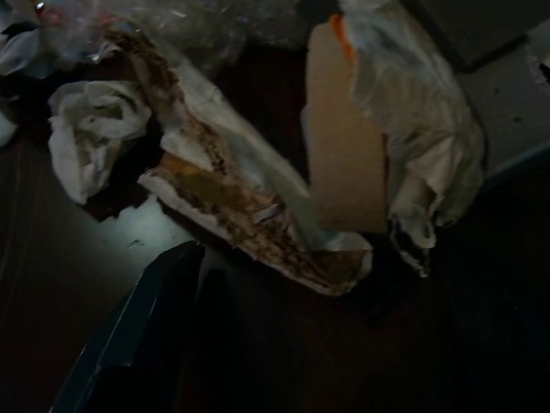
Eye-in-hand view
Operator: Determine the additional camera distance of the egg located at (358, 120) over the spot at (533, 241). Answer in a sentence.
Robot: I can't spot any egg.
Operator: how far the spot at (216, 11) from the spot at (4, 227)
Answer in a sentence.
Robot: The 3D distance between the spot at (216, 11) and the spot at (4, 227) comes to 104 millimeters.
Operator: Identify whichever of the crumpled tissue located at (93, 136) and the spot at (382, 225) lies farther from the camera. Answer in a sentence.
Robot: Comparing the crumpled tissue located at (93, 136) with the spot at (382, 225), the object at greater depth is the crumpled tissue located at (93, 136).
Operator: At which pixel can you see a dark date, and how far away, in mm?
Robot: I can't find the dark date in this picture.
